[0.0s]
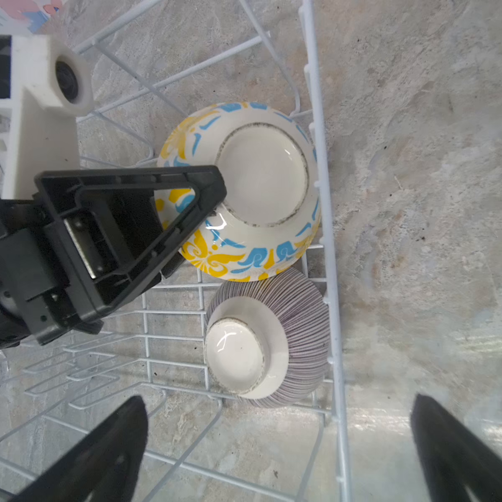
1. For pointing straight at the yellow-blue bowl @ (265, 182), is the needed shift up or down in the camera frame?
Up.
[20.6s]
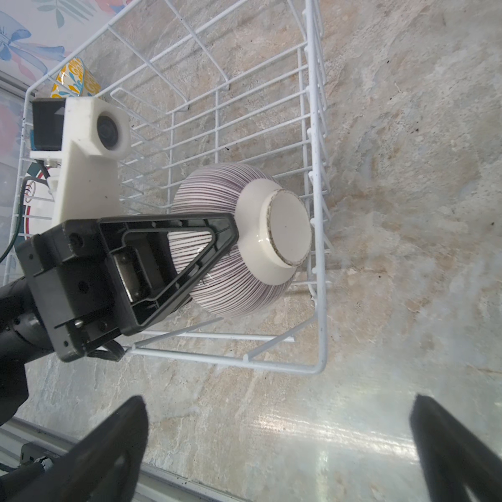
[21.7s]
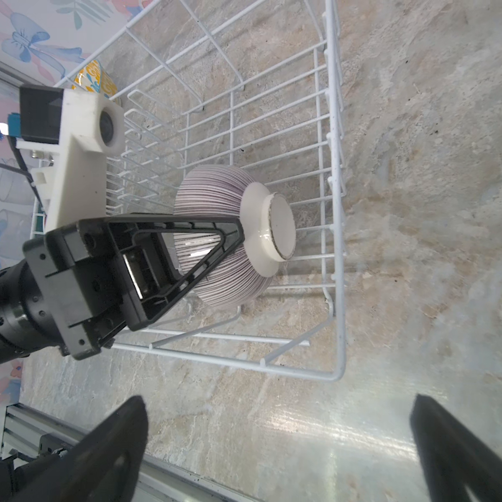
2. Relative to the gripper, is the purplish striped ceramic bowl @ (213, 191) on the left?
Yes.
